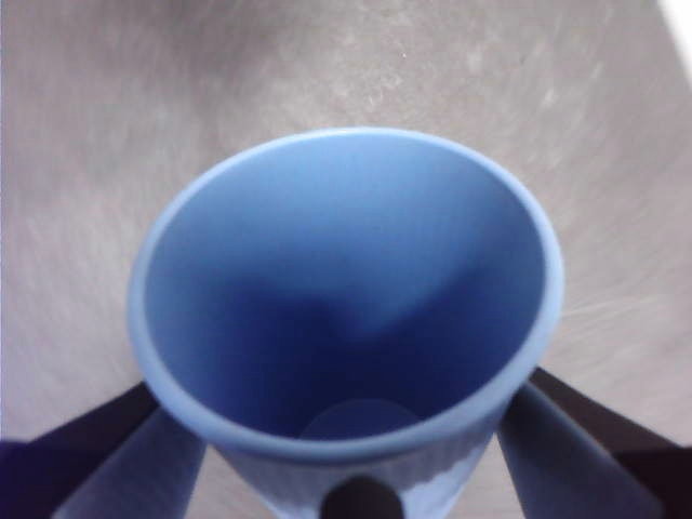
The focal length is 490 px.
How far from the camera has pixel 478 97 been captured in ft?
1.15

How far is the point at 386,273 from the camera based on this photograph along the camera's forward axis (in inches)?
5.18

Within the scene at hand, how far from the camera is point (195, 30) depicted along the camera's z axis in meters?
0.23

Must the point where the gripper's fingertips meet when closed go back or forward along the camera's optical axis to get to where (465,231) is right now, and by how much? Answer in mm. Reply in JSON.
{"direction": "back", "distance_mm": 24}

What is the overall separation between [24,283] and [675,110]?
62.0 centimetres

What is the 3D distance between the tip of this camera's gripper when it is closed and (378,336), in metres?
0.01

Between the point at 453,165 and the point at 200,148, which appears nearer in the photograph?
the point at 453,165

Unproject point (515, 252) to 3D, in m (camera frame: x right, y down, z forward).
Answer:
(0.031, -0.001, 0.094)

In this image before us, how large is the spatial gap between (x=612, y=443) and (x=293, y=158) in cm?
8.3

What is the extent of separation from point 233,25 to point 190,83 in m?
0.04

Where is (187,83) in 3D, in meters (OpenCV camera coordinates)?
(-0.078, -0.082, 0.230)

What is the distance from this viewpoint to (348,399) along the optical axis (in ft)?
0.53

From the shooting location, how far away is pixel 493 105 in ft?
1.18

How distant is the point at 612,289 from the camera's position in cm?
42.4

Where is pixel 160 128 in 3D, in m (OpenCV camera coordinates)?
(-0.087, -0.058, 0.220)

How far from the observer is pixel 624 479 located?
0.248ft

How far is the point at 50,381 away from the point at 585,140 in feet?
1.39

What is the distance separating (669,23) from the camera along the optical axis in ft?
1.80

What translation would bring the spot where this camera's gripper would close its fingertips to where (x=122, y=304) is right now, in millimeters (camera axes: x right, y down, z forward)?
(-96, -7, 69)

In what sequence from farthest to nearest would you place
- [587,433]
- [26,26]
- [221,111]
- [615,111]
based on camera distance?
[615,111] → [221,111] → [26,26] → [587,433]

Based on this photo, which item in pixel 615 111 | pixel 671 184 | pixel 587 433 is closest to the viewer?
pixel 587 433

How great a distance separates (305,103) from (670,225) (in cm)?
42.6

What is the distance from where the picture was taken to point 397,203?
117 millimetres

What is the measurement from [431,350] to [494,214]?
0.05 meters

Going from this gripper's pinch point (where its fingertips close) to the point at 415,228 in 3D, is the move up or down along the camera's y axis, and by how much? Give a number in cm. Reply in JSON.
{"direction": "up", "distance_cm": 3.3}

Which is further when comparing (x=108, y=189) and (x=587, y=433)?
(x=108, y=189)

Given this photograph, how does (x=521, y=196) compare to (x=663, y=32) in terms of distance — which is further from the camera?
(x=663, y=32)
